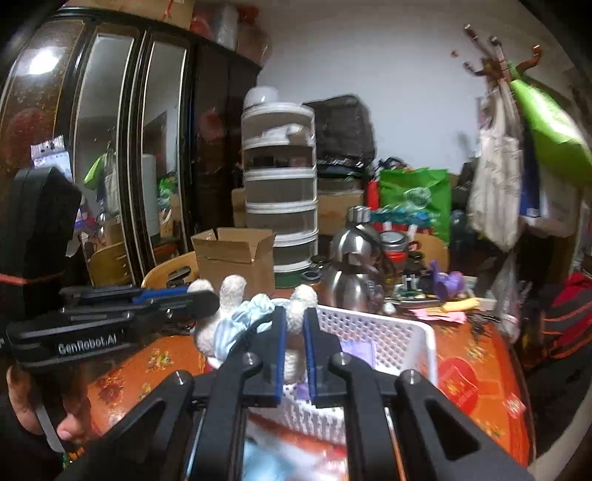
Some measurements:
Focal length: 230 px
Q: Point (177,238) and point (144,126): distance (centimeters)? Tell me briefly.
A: Roughly 115.4cm in a straight line.
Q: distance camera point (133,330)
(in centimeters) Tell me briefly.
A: The camera is 8.6cm from point (133,330).
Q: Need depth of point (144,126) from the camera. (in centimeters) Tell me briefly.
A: Roughly 72.2cm from the viewpoint.
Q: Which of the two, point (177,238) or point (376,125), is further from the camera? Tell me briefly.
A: It's point (177,238).
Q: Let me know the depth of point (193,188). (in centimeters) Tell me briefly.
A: Looks like 103.3cm.
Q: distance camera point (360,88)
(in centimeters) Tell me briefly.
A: Around 114.4cm.
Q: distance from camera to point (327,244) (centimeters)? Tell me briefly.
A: 107.2cm or so.
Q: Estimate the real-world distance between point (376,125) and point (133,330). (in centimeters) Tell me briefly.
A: Close to 151.5cm.
